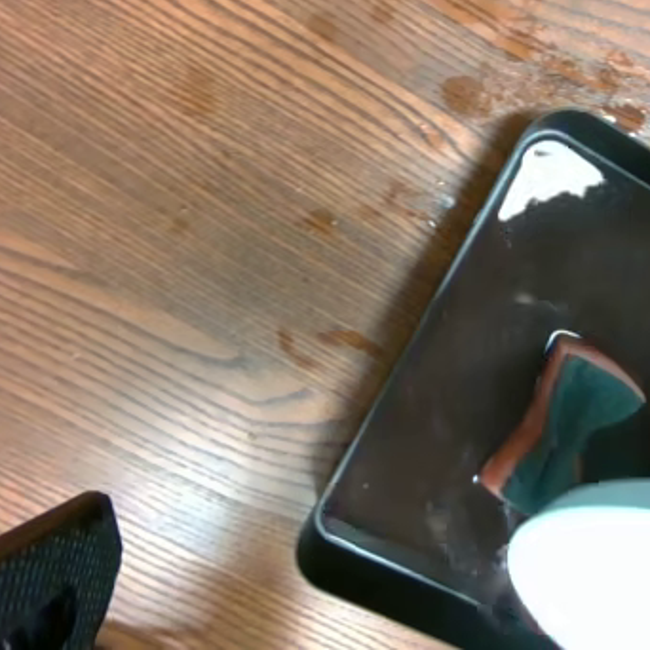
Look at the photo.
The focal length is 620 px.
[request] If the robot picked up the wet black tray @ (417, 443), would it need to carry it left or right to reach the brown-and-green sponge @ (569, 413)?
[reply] right
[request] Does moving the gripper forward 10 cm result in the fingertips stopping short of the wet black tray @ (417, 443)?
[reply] yes
